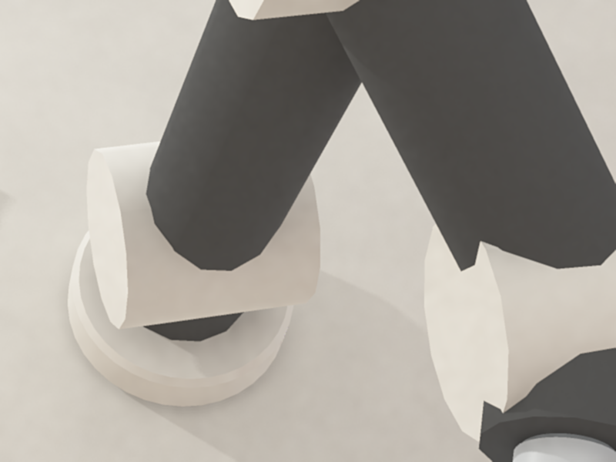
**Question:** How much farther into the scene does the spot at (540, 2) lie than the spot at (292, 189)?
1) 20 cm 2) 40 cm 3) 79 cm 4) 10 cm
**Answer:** 2)

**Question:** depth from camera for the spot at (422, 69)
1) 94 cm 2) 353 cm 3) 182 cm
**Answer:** 1)

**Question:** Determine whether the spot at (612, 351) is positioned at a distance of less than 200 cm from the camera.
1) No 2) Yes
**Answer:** 2)

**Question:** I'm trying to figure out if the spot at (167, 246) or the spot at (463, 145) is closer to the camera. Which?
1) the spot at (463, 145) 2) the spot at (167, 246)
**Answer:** 1)

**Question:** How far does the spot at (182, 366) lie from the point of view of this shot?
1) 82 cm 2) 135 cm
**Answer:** 2)

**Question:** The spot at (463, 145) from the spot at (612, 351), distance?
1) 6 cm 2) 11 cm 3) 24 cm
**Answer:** 2)

